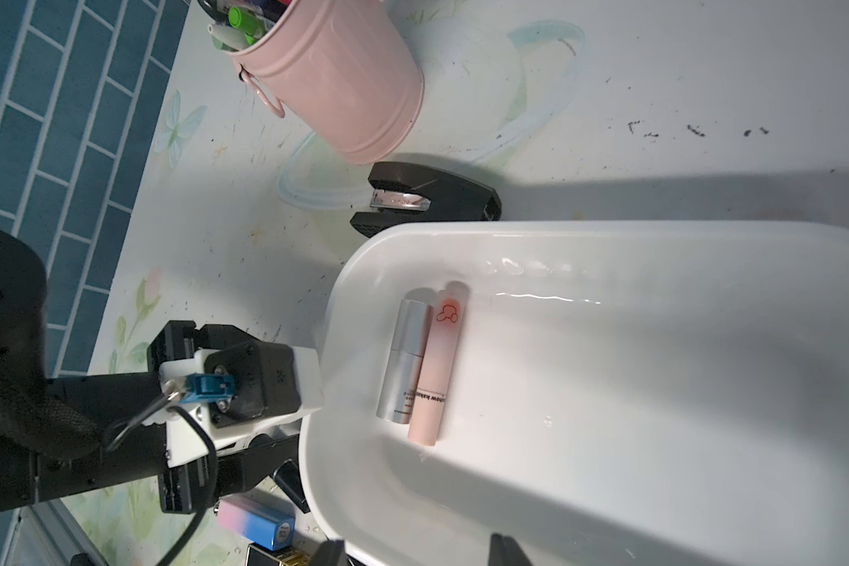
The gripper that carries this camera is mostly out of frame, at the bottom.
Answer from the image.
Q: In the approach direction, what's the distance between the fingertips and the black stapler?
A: 20.6 centimetres
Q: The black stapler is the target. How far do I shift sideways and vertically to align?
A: right: 0.6 centimetres / up: 5.6 centimetres
